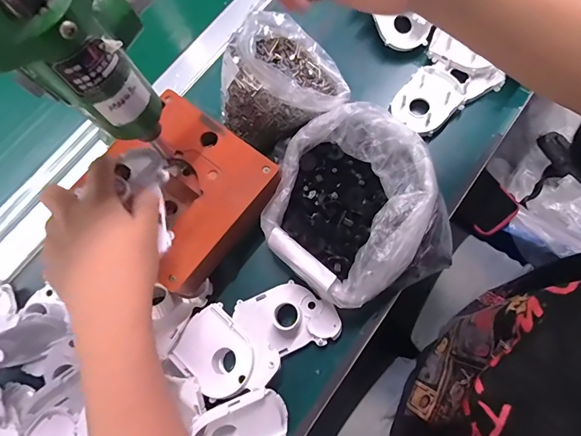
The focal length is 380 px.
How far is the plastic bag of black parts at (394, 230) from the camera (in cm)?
39.8
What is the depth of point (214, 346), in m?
0.36
